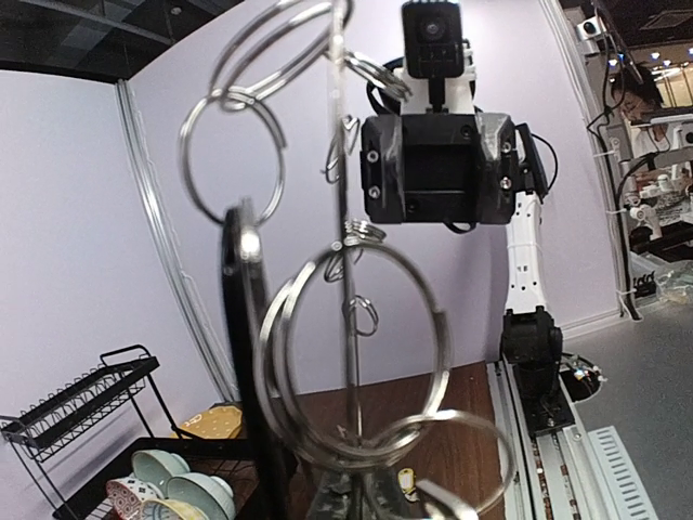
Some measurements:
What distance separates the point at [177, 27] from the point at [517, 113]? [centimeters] Roughly 312.2cm
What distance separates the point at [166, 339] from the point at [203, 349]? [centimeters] Roughly 12.2cm
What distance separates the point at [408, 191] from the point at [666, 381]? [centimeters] Roughly 51.1cm
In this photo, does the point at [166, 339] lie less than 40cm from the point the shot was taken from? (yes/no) No
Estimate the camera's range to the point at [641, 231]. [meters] Roughly 0.918m
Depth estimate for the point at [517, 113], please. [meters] Roughly 0.602m
